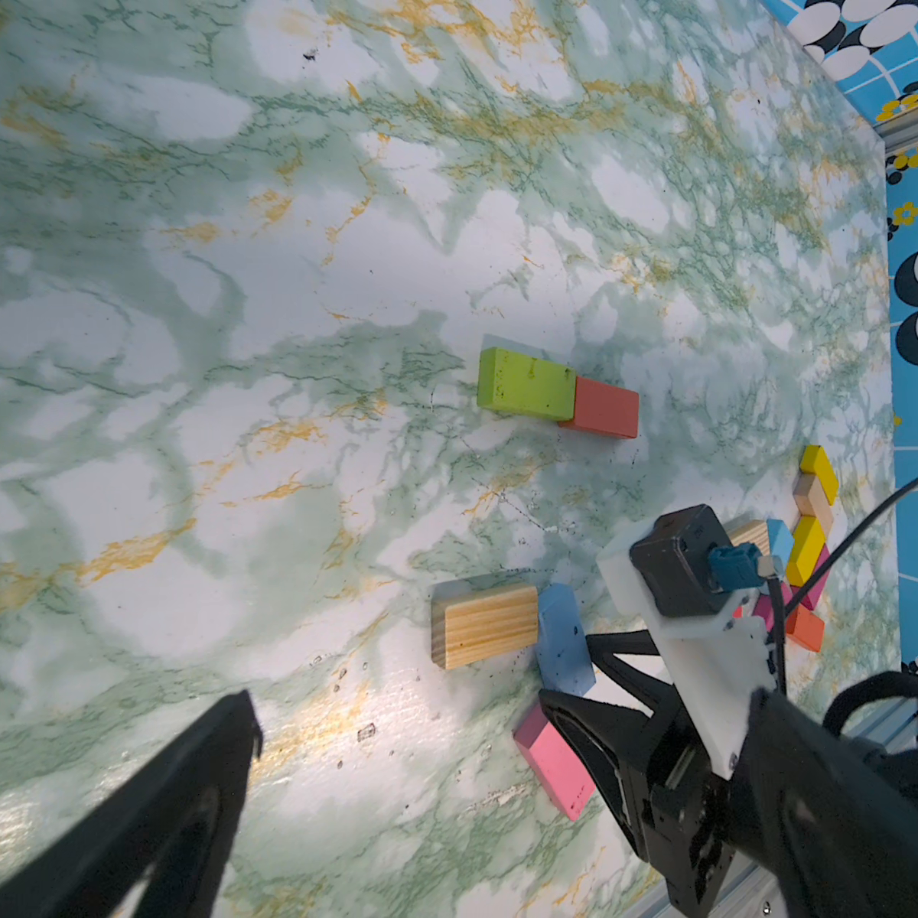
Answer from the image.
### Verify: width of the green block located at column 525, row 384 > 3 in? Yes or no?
no

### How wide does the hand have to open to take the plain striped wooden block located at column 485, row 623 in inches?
Something like 1.3 in.

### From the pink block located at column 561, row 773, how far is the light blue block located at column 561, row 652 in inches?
Around 2.5 in, point to point.

